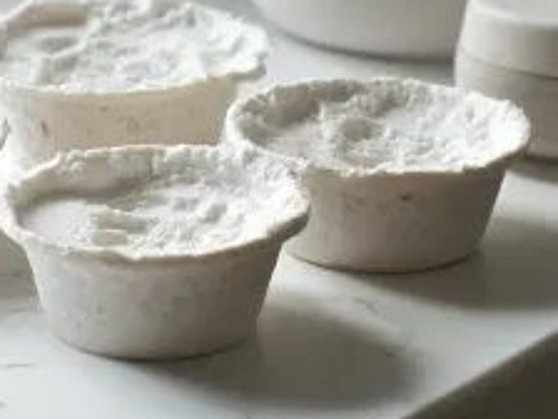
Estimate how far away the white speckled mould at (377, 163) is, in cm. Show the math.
Edge pixels: (226, 138), (530, 138)
Physical size ~ 11.8 cm
Size in the image = 530 - 226 = 304 px
Focal length ~ 2730 px
Depth = focal length * physical size / size in the image = 2730 * 11.8 / 304 = 106.0 cm
